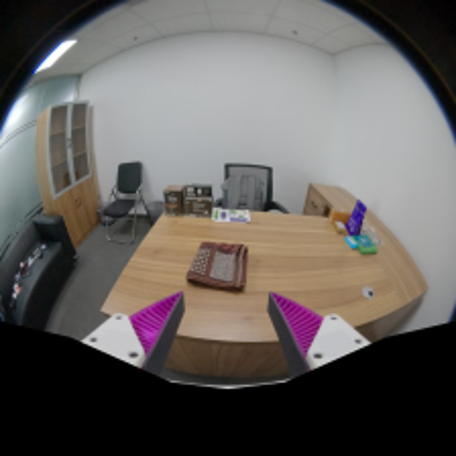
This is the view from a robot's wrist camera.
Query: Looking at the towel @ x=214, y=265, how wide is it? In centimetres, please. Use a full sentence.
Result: Side to side, the width of the towel @ x=214, y=265 is about 17.2 centimeters.
